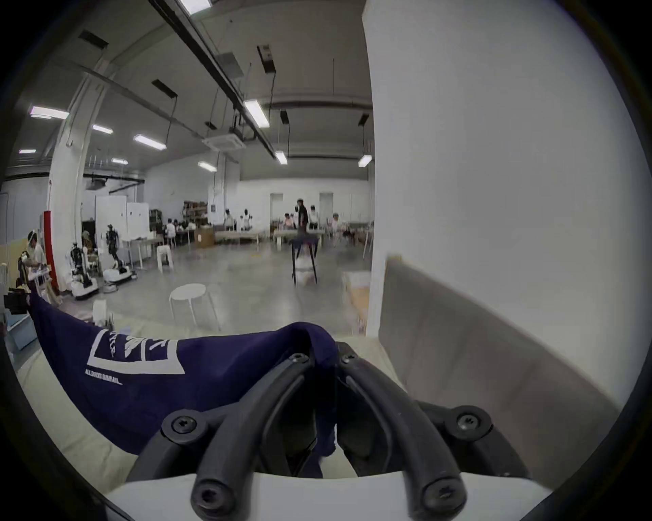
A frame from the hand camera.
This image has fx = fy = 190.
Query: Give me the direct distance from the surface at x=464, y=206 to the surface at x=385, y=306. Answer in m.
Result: about 0.49 m
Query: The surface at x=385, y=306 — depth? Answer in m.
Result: about 0.74 m
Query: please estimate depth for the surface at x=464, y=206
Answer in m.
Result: about 0.38 m
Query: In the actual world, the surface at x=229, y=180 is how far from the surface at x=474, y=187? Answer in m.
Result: about 8.59 m
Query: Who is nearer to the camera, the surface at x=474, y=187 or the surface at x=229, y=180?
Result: the surface at x=474, y=187
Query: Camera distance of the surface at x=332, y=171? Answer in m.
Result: about 7.47 m
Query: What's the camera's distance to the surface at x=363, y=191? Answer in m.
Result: about 7.60 m
